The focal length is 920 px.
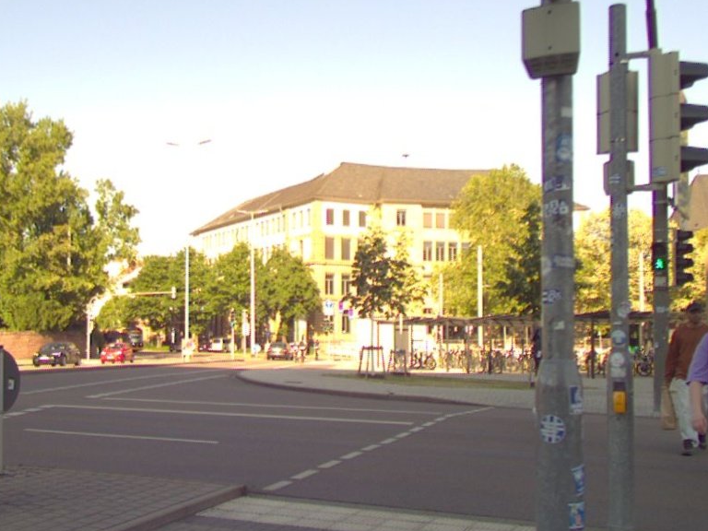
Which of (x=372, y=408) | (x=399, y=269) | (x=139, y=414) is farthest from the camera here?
(x=399, y=269)

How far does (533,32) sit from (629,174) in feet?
10.5

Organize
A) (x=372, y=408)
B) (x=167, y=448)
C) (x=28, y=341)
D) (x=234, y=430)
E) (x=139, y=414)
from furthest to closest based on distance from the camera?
(x=28, y=341), (x=372, y=408), (x=139, y=414), (x=234, y=430), (x=167, y=448)

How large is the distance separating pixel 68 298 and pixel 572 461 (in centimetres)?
6828

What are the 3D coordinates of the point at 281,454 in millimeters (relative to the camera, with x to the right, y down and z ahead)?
(-837, 2108, 10439)

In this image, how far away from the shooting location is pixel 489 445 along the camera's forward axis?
38.1 feet

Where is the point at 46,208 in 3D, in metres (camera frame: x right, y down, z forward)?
(-26.35, -4.78, 76.09)

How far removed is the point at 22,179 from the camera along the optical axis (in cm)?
7632

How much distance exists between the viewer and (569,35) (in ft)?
10.8

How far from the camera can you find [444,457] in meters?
10.4

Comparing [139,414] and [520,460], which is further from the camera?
[139,414]

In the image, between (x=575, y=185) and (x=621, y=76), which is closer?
(x=575, y=185)

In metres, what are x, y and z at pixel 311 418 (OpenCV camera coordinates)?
(-0.70, 2.36, 14.63)

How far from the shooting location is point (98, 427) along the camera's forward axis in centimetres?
1287

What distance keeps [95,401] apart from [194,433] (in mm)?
5985

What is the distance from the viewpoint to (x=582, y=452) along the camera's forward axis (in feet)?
36.8

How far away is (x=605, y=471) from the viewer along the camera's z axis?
9.80m

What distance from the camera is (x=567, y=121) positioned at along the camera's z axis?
3.39 metres

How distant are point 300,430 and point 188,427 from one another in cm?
161

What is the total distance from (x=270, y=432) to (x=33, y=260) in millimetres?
65527

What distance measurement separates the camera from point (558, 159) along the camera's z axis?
3.43 meters

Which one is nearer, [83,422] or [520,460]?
[520,460]

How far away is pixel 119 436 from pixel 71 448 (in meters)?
1.40
